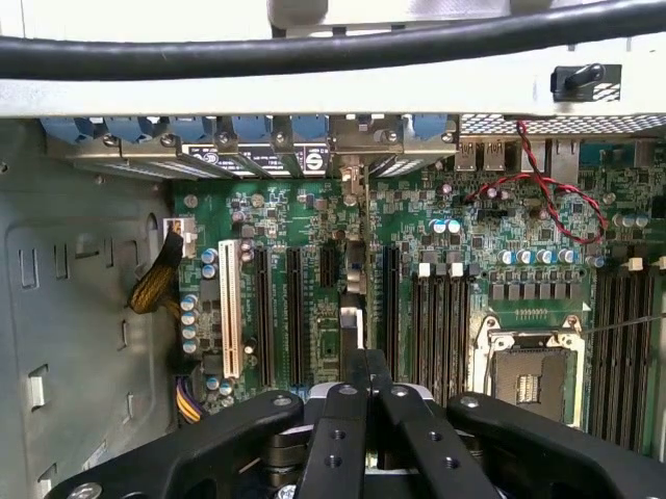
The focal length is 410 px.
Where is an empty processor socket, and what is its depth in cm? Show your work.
Location: (530, 385)
Opposite edges: (491, 376), (563, 385)
Apparent span = sqrt((563 - 491)^2 + (385 - 376)^2) = 73 px
Actual span ≈ 5.1 cm
Distance from the camera = focal length * actual span / apparent span = 410 * 5.1 / 73 = 28.6 cm
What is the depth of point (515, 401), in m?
0.28
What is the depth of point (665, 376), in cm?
27.6
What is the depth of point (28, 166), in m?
0.14
